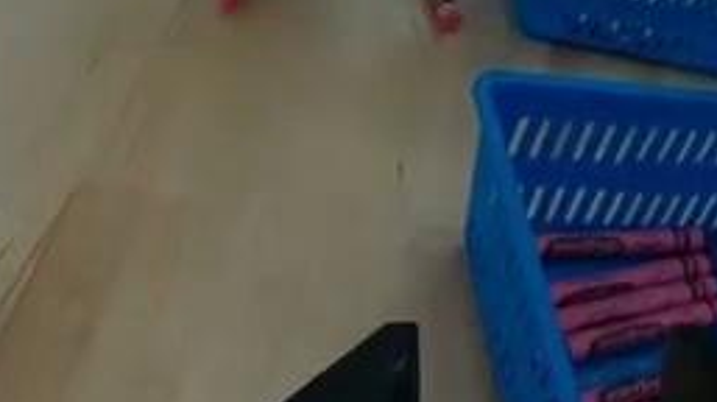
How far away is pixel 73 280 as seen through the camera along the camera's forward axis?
24.2cm

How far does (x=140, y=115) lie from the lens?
0.284m

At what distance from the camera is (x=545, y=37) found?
13.89 inches

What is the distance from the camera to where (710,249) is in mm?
290

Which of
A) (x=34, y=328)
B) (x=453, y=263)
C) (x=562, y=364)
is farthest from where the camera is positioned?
(x=453, y=263)

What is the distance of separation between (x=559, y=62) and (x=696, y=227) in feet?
0.294

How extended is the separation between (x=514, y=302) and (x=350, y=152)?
9.2cm

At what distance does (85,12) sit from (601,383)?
0.202m

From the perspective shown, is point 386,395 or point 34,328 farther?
point 34,328

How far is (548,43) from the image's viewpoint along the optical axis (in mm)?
356

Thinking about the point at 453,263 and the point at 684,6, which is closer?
the point at 453,263

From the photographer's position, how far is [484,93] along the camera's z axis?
23.1 cm

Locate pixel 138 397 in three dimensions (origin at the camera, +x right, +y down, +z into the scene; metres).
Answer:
(-0.052, 0.048, 0.225)

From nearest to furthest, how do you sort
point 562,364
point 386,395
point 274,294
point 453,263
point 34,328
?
point 386,395 → point 562,364 → point 34,328 → point 274,294 → point 453,263

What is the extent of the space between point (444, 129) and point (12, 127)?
0.134 meters

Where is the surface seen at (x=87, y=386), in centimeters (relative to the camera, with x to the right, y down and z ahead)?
(-6.4, 4.4, 22.4)

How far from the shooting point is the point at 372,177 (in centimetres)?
28.8

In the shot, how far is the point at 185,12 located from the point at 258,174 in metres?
0.075

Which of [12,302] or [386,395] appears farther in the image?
[12,302]

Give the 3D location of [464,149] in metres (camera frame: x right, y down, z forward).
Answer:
(0.037, -0.017, 0.306)

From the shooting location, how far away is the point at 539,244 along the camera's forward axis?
275mm

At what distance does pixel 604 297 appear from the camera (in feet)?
0.875

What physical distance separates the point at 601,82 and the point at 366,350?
0.561 feet
